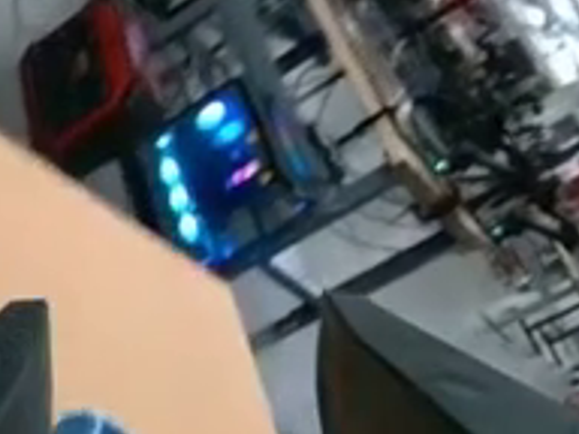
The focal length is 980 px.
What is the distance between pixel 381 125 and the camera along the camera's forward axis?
11.166 ft

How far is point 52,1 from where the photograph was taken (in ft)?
11.968

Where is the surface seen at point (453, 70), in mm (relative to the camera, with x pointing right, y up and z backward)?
(601, 565, -3955)

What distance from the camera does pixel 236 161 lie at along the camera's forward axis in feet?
10.737

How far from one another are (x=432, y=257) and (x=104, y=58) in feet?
4.891

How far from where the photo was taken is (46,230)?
1.096 metres

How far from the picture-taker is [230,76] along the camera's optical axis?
3.541 m

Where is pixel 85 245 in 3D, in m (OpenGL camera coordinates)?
(-0.248, -0.035, -1.161)

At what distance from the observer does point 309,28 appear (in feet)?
12.884

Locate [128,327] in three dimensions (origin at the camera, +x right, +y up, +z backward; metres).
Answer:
(-0.194, -0.131, -1.149)

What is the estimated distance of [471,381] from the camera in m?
0.084

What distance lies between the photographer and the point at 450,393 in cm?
8.3

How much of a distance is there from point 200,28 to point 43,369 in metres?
3.866

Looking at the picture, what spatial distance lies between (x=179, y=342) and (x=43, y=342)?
1.184m

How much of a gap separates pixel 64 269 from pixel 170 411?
0.207 metres

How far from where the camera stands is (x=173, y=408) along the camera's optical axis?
1142 millimetres
